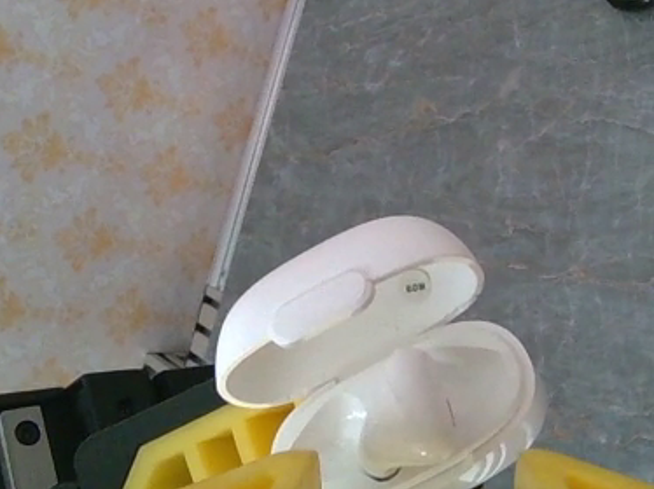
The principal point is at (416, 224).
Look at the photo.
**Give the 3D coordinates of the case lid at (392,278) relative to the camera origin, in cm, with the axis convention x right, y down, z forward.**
[-0.4, 0.8, 10.4]

